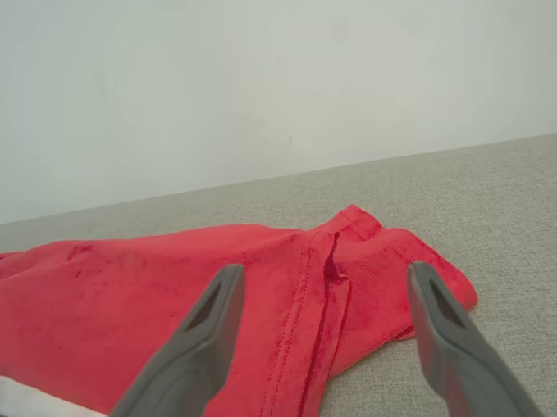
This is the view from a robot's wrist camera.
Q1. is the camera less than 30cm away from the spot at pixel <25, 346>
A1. yep

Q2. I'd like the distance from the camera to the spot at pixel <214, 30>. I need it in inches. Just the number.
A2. 25.0

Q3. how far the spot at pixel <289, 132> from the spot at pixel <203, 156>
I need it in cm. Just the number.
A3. 15.5

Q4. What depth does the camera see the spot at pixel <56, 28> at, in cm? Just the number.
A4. 68.3

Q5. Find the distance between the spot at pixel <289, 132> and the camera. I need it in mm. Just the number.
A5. 671

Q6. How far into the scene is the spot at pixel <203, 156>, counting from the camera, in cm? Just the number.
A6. 71.8

